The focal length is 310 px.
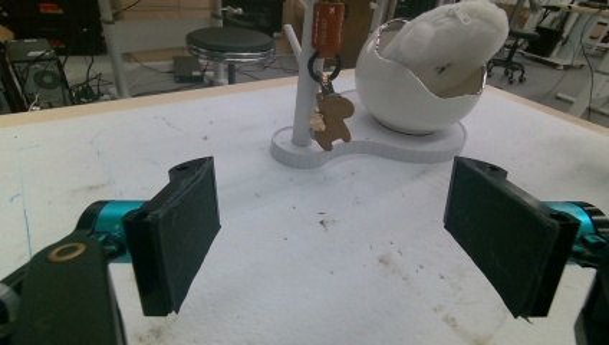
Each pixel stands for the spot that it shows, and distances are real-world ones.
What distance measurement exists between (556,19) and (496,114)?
4.07 m

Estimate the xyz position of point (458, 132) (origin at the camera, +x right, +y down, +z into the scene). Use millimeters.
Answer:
(185, -48, 373)

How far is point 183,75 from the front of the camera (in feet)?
6.72

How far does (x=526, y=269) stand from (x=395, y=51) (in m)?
0.26

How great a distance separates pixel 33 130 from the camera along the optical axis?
0.29 m

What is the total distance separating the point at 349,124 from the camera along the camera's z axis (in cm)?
35.4

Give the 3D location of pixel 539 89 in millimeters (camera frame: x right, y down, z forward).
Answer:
(2258, -797, 2976)

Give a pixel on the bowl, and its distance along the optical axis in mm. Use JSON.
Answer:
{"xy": [417, 89], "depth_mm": 295}

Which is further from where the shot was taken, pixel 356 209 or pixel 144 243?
pixel 356 209

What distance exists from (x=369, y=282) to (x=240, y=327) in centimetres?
8.3

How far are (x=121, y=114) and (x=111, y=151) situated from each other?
0.07 m

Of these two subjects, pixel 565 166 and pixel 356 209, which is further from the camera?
pixel 565 166

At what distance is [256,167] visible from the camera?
28.4 centimetres

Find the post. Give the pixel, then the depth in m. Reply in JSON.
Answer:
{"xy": [308, 79], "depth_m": 0.268}

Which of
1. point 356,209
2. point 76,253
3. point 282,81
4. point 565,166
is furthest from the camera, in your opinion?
point 282,81

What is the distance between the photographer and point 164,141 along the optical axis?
301 millimetres

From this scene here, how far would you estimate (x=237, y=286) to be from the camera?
18.4 centimetres

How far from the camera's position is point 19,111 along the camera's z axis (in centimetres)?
112.8

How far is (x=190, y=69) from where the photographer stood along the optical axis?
211.9 cm

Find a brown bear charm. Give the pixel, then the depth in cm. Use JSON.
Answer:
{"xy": [332, 122], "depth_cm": 27.8}
